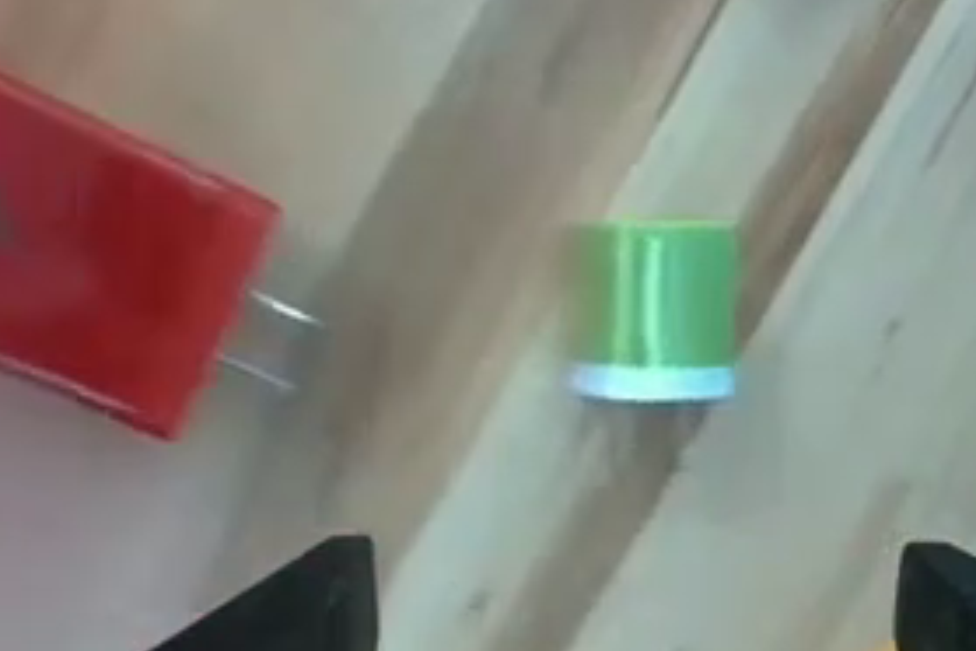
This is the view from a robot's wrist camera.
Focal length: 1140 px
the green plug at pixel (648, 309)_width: 0.03 meters
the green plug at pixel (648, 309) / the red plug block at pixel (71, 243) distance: 0.10 meters
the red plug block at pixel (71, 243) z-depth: 0.19 meters
